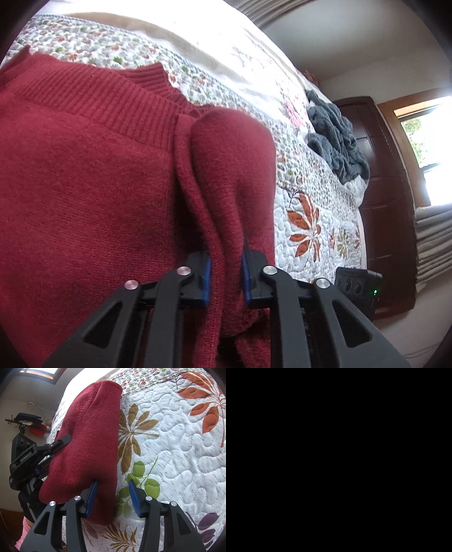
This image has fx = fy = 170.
> Estimate the camera's range to the surface at (x=159, y=73). Measure in m.
approx. 0.158m
> Estimate the camera's range to the grey blanket @ (x=336, y=141). Measure in m.
approx. 0.673m
> Estimate the camera's range to the surface at (x=188, y=227). Measure in m.
approx. 0.133m
> Estimate the camera's range to the surface at (x=249, y=200). Measure in m.
approx. 0.126m
